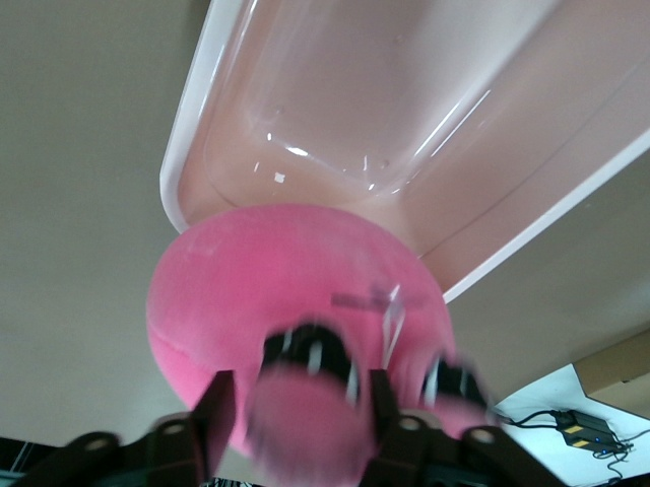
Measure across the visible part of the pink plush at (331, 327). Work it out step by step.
Physical span: about 13.8 cm
Endpoints: (181, 397), (434, 280)
Span in pixels = sqrt((434 - 181)^2 + (397 - 280)^2) = 279 px
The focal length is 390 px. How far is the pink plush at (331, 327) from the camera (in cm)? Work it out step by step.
Distance = focal length * physical span / span in pixels = 390 * 13.8 / 279 = 19.3 cm
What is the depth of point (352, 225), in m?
0.22
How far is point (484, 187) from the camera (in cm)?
32.2
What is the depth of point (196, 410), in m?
0.13
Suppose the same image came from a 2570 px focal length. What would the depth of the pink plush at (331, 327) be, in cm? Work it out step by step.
Distance = focal length * physical span / span in pixels = 2570 * 13.8 / 279 = 127.1 cm
